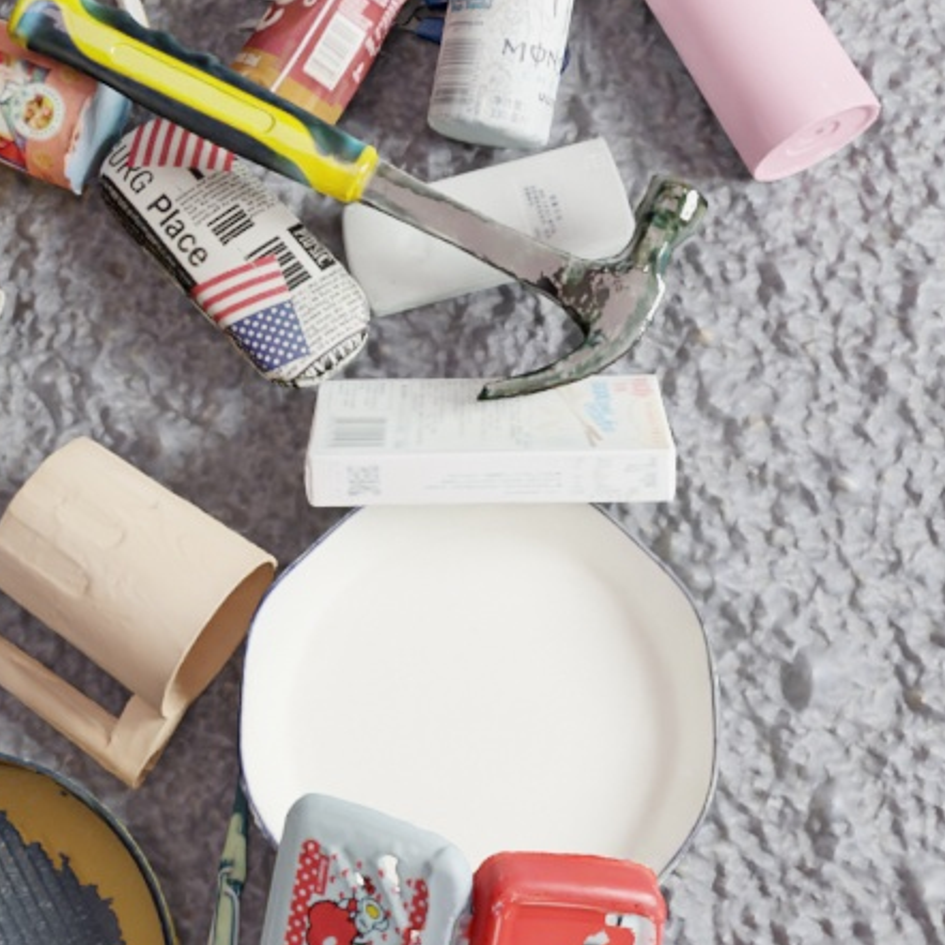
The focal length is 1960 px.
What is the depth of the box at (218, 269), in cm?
94.0
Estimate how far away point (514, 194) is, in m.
0.927
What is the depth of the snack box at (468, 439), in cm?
87.2
